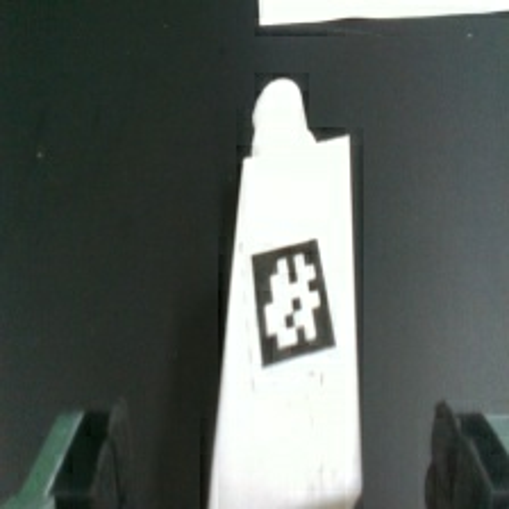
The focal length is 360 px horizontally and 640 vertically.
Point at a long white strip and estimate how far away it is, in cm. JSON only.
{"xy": [289, 432], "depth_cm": 9.2}
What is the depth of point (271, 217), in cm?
11.4
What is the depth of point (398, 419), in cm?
12.5
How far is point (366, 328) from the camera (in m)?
0.14
